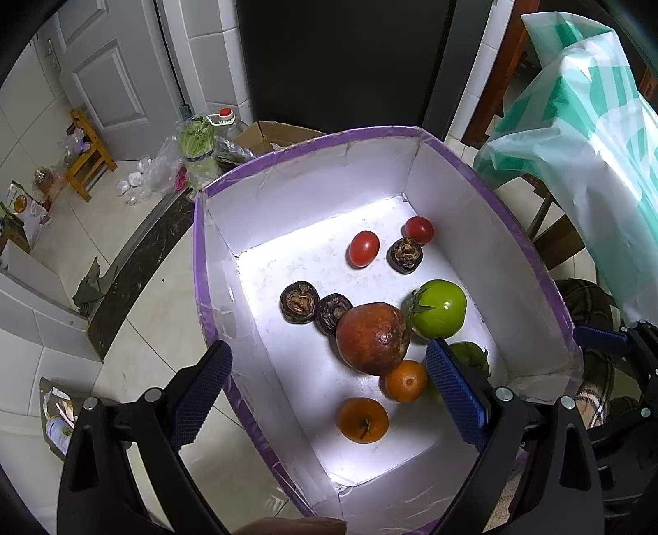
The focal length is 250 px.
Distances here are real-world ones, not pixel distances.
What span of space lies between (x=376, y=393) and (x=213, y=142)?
737 millimetres

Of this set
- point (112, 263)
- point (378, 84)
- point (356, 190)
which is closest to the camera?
point (356, 190)

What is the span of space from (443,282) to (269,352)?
172 millimetres

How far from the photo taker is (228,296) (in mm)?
183

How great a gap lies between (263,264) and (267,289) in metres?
0.029

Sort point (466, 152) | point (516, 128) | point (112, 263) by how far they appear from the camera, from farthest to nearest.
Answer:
point (466, 152)
point (112, 263)
point (516, 128)

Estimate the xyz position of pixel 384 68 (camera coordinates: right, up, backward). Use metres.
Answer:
(0.117, 0.435, -0.399)

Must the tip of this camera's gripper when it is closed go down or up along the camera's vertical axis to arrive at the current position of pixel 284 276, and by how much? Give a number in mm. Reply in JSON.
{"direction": "up", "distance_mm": 31}

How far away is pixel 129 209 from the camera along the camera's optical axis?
0.820 meters

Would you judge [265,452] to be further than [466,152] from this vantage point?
No

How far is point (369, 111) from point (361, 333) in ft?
1.846

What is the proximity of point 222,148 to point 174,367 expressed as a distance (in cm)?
62.9

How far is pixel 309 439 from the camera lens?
194 millimetres

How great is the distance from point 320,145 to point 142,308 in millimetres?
785

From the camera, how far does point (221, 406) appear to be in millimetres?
543

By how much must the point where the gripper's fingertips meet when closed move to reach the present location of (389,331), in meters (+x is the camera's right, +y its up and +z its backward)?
(0.043, -0.007, -0.047)

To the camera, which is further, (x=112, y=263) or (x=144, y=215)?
(x=144, y=215)

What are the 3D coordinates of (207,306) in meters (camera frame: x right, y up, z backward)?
(-0.075, -0.021, -0.143)

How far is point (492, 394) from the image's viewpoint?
6.2 centimetres

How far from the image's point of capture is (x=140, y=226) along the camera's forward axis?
2.565 ft

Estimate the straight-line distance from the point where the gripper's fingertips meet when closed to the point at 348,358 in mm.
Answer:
66

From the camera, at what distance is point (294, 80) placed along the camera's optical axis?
1.735 feet

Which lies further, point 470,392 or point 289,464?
point 289,464

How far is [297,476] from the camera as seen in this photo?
110 mm

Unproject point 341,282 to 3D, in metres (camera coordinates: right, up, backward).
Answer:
(0.012, -0.009, -0.258)

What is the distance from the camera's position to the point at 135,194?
84.1 centimetres

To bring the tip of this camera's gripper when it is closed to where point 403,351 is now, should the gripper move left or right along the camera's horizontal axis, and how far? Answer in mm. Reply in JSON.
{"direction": "right", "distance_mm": 58}
